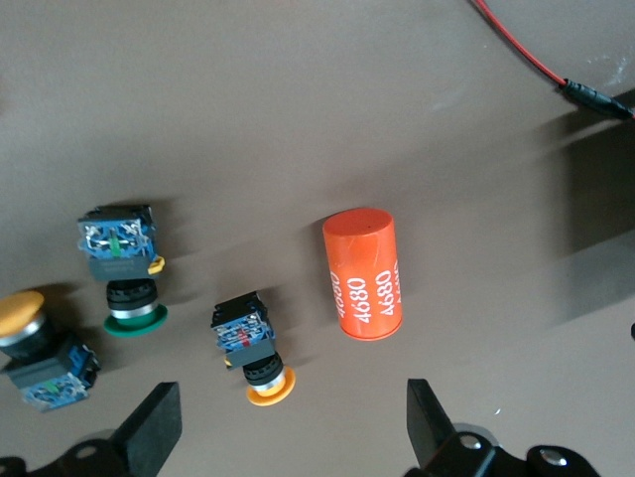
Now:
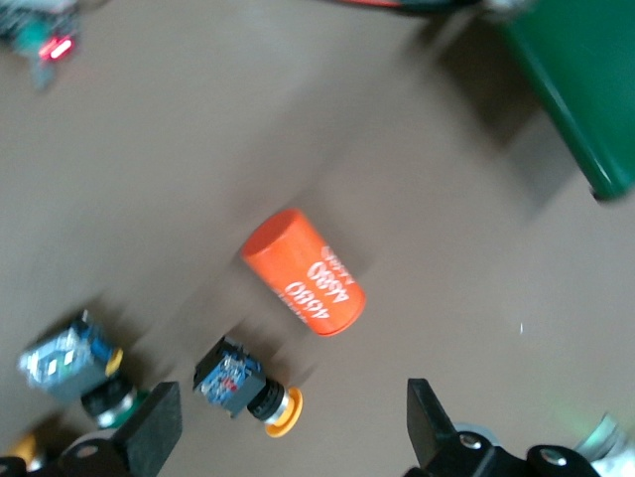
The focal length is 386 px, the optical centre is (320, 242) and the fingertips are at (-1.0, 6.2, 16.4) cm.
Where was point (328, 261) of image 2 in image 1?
[395, 275]
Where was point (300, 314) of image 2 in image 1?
[341, 307]
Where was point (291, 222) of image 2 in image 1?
[383, 225]
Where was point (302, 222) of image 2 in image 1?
[390, 229]
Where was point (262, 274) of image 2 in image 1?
[331, 256]
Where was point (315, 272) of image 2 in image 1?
[381, 278]
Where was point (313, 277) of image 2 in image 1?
[378, 282]
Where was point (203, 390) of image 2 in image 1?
[219, 331]
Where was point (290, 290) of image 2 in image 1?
[350, 283]
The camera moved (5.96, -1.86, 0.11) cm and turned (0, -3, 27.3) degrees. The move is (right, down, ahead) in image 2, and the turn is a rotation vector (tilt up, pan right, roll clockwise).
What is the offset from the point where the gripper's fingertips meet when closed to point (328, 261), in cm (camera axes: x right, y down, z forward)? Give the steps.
Same point in image 1: (395, 275)
Lens distortion: small
Corrected for the turn = (395, 275) rotated by (0, 3, -27.3) degrees = (422, 232)
Disparity in x = 422 - 328 = 94 px
Pixels from centre = 422 - 320 = 102 px
Depth = (focal length · move right - pixels from centre · move ahead) / disparity = (386 · 5.96 - 102 · 0.11) / 94 = (2300.56 - 11.22) / 94 = 2289.34 / 94 = 24.4 cm
Right of the camera = (x - centre x) · depth / focal length = (328 - 320) · 24.4 / 386 = 0.5 cm
Down from the camera = (y - centre y) · depth / focal length = (261 - 242) · 24.4 / 386 = 1.2 cm
From the fingertips = (right, down, depth) - fingertips = (0.5, 1.2, 24.4) - (-1.0, 6.2, 16.4) = (1.5, -5.0, 8.0) cm
Between the fingers? no
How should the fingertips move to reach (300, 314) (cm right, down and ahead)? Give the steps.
Same point in image 1: (341, 307)
Lens distortion: small
Corrected for the turn = (341, 307) rotated by (0, 3, -27.3) degrees = (388, 286)
Disparity in x = 388 - 300 = 88 px
Pixels from centre = 388 - 320 = 68 px
Depth = (focal length · move right - pixels from centre · move ahead) / disparity = (386 · 5.96 - 68 · 0.11) / 88 = (2300.56 - 7.48) / 88 = 2293.08 / 88 = 26.1 cm
Right of the camera = (x - centre x) · depth / focal length = (300 - 320) · 26.1 / 386 = -1.4 cm
Down from the camera = (y - centre y) · depth / focal length = (314 - 242) · 26.1 / 386 = 4.9 cm
From the fingertips = (right, down, depth) - fingertips = (-1.4, 4.9, 26.1) - (-1.0, 6.2, 16.4) = (-0.4, -1.3, 9.7) cm
Between the fingers? no
